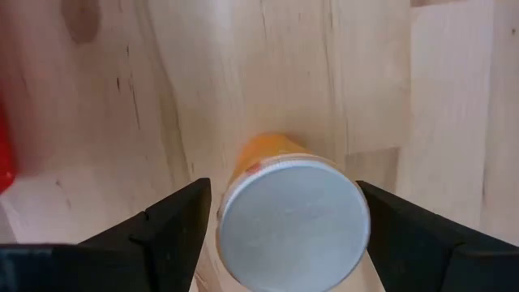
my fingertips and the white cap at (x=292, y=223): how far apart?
Approx. 1.4 inches
